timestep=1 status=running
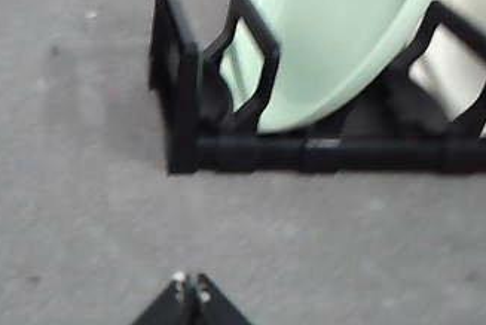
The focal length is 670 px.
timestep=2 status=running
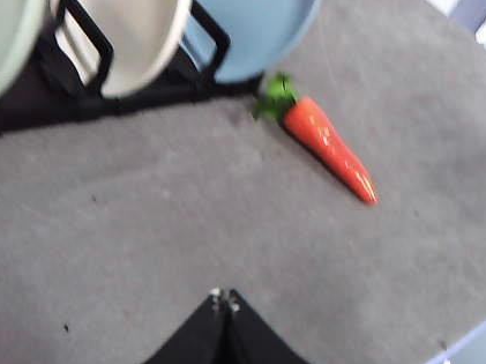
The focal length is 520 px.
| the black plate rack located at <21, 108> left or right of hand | Left. |
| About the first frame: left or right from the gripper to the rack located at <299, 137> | Right. |
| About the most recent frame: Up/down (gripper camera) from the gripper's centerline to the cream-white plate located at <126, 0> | Up. |
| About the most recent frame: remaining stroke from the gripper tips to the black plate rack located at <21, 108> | 13.8 inches. |
